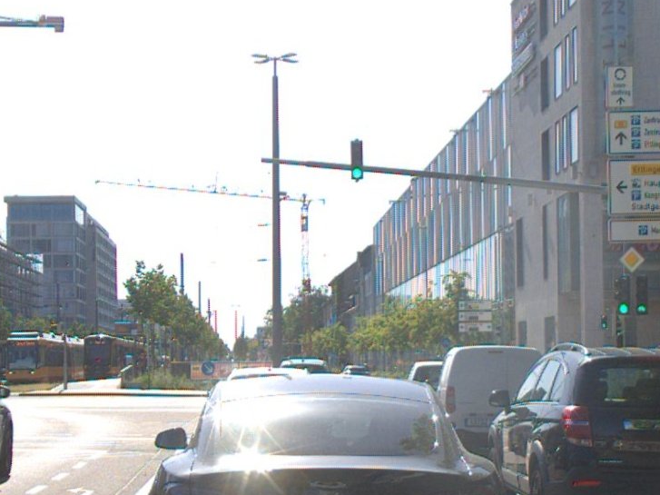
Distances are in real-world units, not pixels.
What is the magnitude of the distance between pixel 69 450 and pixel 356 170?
33.7 ft

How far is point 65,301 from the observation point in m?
67.7

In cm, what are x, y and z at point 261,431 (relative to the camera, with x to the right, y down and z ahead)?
(-32, 82, 678)

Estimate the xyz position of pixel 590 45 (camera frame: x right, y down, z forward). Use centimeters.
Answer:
(1189, -873, 6784)

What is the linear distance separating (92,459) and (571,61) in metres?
51.0

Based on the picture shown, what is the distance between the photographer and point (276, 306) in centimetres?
6744

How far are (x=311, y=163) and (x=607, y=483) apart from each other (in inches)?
823

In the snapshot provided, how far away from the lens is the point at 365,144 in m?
32.2

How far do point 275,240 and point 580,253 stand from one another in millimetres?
14057

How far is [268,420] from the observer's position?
281 inches

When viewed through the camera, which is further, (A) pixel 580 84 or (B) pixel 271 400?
(A) pixel 580 84

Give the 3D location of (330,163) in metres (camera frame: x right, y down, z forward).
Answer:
(0.00, -1.75, 32.30)

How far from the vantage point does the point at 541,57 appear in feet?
251

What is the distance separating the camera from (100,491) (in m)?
17.3

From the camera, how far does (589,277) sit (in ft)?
220

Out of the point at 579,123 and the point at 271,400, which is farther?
the point at 579,123

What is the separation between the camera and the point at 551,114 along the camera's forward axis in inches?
2927

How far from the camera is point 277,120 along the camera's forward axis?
68211 millimetres

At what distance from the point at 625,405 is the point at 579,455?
0.56 metres

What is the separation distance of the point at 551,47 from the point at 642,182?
141ft
